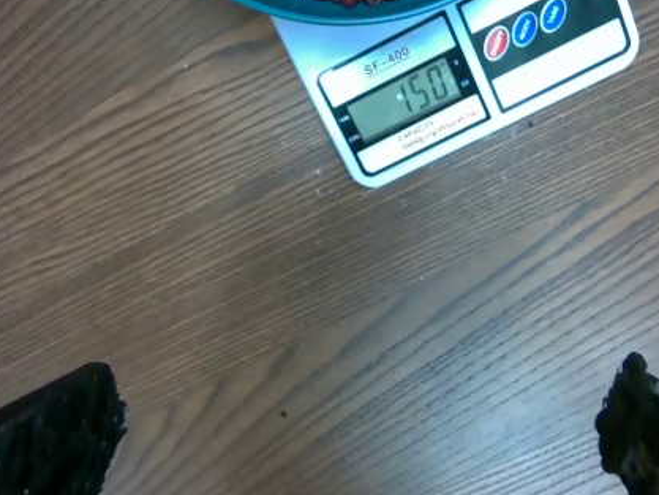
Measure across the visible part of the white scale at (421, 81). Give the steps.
Real span ≈ 15.4 cm
Edge pixels: (317, 106), (627, 3)
Span in pixels = √((627 - 317)² + (106 - 3)²) = 327 px
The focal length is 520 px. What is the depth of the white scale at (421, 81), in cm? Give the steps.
Depth = focal length × real span / span in pixels = 520 × 15.4 / 327 = 24.5 cm
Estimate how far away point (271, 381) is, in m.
0.298
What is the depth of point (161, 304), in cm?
29.1
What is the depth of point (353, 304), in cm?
28.8
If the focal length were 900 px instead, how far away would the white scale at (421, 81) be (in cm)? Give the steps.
Depth = focal length × real span / span in pixels = 900 × 15.4 / 327 = 42.4 cm
